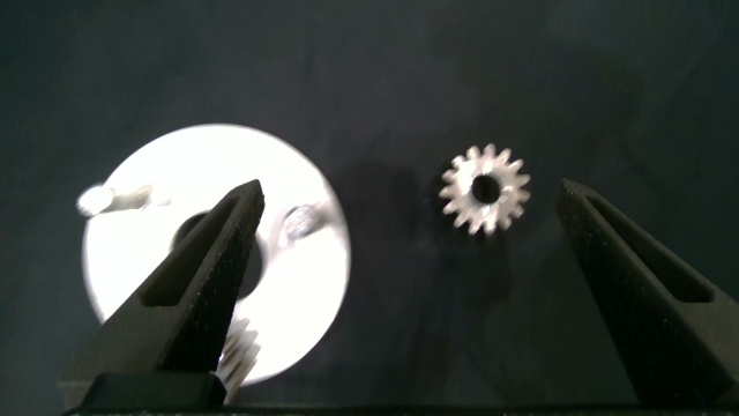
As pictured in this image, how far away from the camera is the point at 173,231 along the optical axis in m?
0.19

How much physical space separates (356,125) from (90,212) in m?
0.13

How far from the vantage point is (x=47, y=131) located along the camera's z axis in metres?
0.20

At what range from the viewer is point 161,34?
195 millimetres

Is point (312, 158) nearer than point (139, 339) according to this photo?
No

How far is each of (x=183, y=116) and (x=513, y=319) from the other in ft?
0.69

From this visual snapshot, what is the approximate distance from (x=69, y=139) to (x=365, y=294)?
7.06 inches

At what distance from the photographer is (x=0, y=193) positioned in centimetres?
20.1

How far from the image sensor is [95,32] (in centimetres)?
19.5

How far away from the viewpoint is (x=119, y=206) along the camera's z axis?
18.6 cm

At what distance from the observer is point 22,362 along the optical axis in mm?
208

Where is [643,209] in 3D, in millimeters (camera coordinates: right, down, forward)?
(146, 1, 201)

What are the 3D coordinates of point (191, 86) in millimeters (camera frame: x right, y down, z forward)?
(-97, -65, 197)

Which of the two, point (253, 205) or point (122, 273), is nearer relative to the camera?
point (253, 205)

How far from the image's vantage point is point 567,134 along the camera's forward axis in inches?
7.82

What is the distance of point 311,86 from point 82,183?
0.441 ft

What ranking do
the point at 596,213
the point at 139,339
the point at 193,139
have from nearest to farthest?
1. the point at 139,339
2. the point at 596,213
3. the point at 193,139

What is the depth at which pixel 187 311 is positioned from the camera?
0.07m

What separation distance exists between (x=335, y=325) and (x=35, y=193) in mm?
178

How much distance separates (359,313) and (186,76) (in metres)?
0.16

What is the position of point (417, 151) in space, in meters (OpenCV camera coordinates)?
(0.023, -0.030, 0.200)

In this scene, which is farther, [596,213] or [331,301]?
[331,301]

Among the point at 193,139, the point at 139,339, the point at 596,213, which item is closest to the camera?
the point at 139,339
